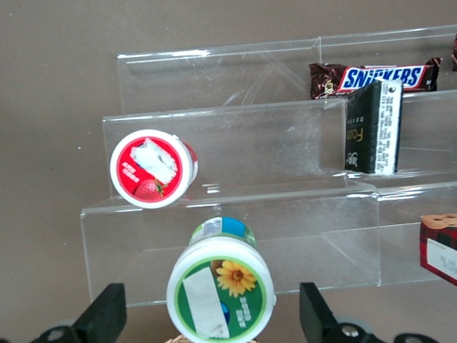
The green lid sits 1 cm from the gripper's fingertips.
